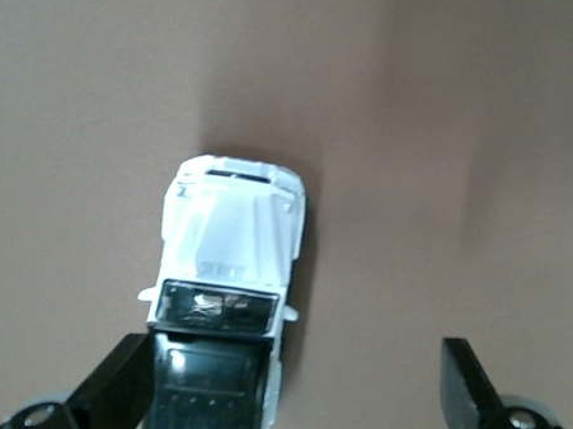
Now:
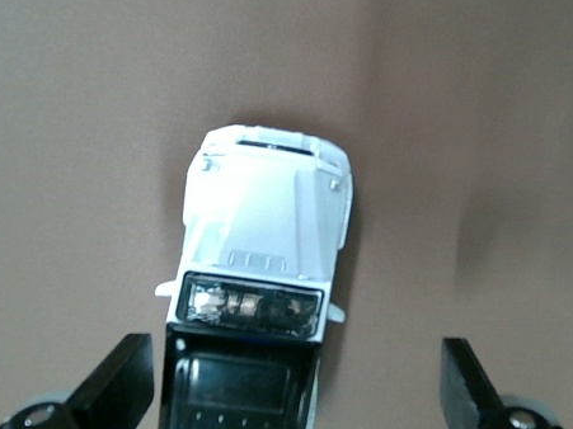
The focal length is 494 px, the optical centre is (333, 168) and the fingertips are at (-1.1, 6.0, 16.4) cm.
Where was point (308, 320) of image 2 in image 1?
[264, 319]
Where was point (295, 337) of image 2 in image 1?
[253, 334]
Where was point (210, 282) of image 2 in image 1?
[184, 288]
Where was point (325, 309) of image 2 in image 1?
[280, 309]
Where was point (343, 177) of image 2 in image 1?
[295, 200]
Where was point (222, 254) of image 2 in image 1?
[195, 265]
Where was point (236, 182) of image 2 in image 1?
[205, 205]
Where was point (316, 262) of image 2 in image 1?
[273, 271]
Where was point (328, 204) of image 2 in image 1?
[282, 224]
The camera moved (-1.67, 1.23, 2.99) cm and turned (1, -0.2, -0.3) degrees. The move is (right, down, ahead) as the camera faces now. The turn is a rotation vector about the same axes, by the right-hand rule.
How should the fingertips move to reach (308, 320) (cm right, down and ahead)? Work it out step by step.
Same point in image 1: (264, 319)
Lens distortion: small
Corrected for the turn = (264, 319) rotated by (-1, 0.2, 0.3) degrees = (265, 328)
Disparity in x = 265 - 308 = -43 px
Pixels from centre = 265 - 333 = -68 px
Depth = (focal length * move right - pixels from centre * move ahead) / disparity = (494 * (-1.67) - (-68) * 2.99) / (-43) = (-824.98 - (-203.32)) / (-43) = -621.66 / (-43) = 14.5 cm
Right of the camera = (x - centre x) * depth / focal length = (308 - 333) * 14.5 / 494 = -0.7 cm
Down from the camera = (y - centre y) * depth / focal length = (320 - 168) * 14.5 / 494 = 4.5 cm
Offset = (right, down, depth) - fingertips = (-0.7, 4.5, 14.5) - (-1.1, 6.0, 16.4) = (0.4, -1.5, -1.9) cm
Between the fingers? maybe
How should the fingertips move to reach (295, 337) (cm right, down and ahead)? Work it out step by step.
Same point in image 1: (253, 334)
Lens distortion: small
Corrected for the turn = (253, 334) rotated by (-1, 0.2, 0.3) degrees = (253, 343)
Disparity in x = 253 - 295 = -42 px
Pixels from centre = 253 - 333 = -80 px
Depth = (focal length * move right - pixels from centre * move ahead) / disparity = (494 * (-1.67) - (-80) * 2.99) / (-42) = (-824.98 - (-239.2)) / (-42) = -585.78 / (-42) = 13.9 cm
Right of the camera = (x - centre x) * depth / focal length = (295 - 333) * 13.9 / 494 = -1.1 cm
Down from the camera = (y - centre y) * depth / focal length = (337 - 168) * 13.9 / 494 = 4.8 cm
Offset = (right, down, depth) - fingertips = (-1.1, 4.8, 13.9) - (-1.1, 6.0, 16.4) = (0.0, -1.2, -2.5) cm
Between the fingers? maybe
